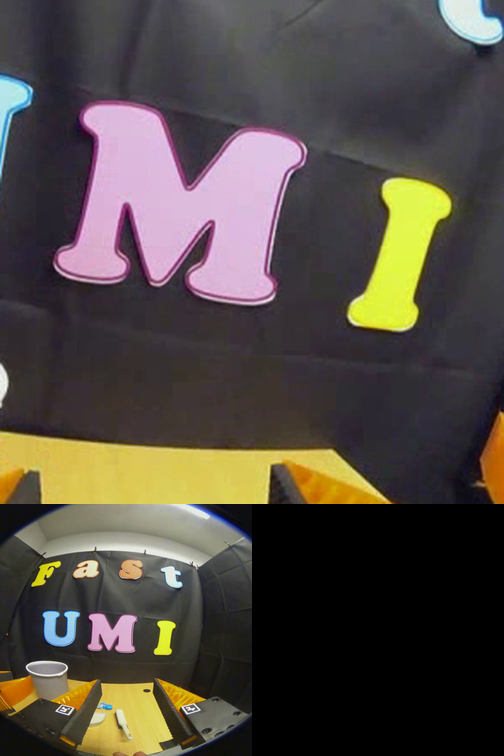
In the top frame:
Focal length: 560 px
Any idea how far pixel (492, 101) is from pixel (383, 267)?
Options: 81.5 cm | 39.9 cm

39.9 cm

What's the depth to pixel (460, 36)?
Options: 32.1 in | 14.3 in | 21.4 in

32.1 in

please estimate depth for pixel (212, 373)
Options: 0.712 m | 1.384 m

0.712 m

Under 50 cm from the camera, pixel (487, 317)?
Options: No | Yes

No

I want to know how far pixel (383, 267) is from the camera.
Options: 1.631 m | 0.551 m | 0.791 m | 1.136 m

0.791 m

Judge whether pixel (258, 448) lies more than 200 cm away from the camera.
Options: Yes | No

No

